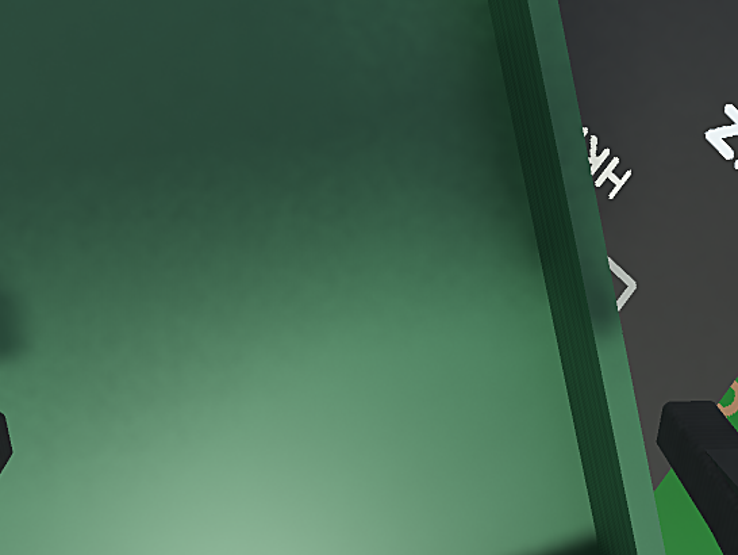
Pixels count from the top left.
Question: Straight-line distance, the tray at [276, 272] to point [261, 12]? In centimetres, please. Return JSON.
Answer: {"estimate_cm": 5.3}

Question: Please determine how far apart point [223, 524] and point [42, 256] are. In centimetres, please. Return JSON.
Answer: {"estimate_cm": 6.5}

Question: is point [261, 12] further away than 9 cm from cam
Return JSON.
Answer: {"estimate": true}

